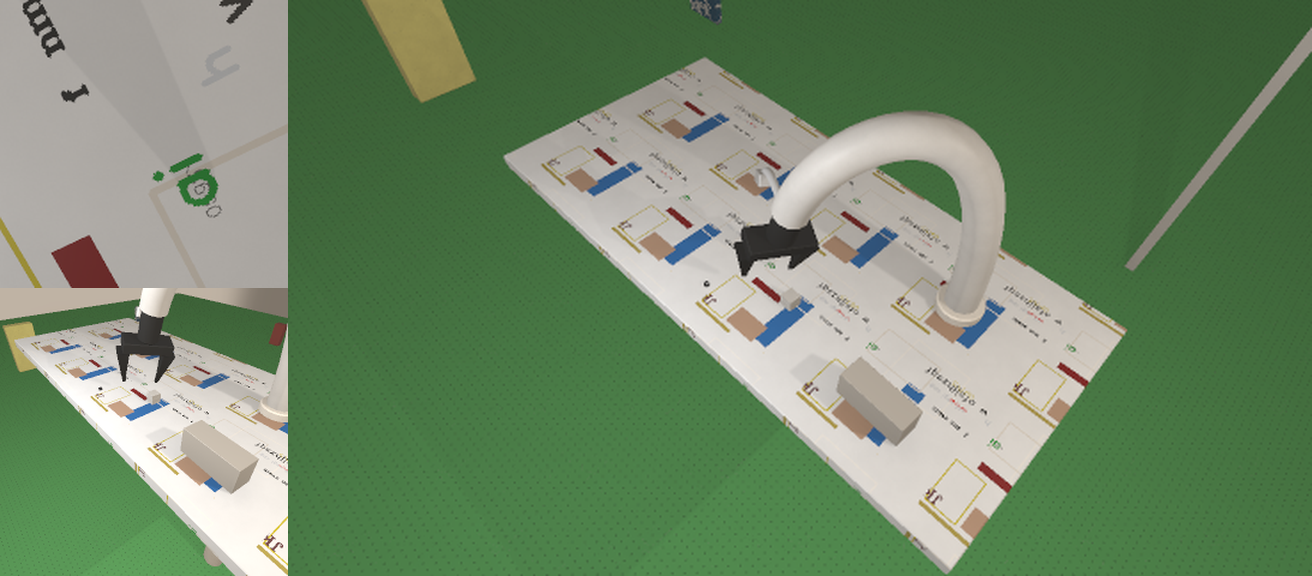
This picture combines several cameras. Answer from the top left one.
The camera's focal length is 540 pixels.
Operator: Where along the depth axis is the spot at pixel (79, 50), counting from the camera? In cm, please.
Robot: 16.6cm
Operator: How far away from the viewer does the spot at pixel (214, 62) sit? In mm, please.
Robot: 164mm
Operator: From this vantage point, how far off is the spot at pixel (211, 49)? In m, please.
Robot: 0.163m
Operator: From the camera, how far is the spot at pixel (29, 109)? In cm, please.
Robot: 17.1cm
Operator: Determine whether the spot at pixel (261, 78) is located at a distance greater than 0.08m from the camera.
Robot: yes
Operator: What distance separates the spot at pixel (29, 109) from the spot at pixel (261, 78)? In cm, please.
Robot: 7.1cm
